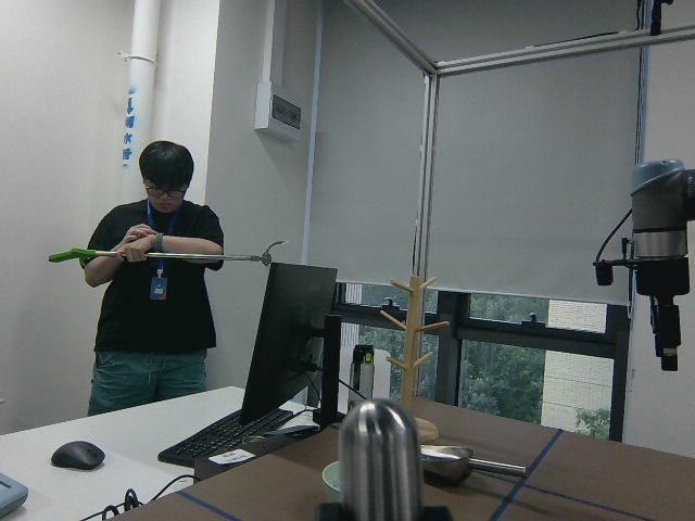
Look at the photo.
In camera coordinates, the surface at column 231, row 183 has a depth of 2.482m.
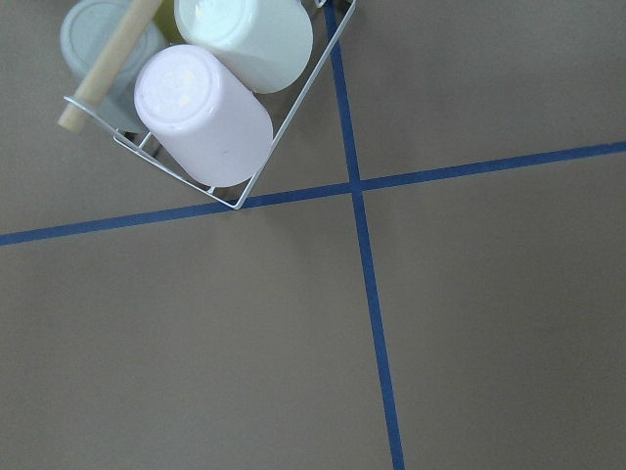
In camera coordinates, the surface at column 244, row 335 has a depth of 0.411m.
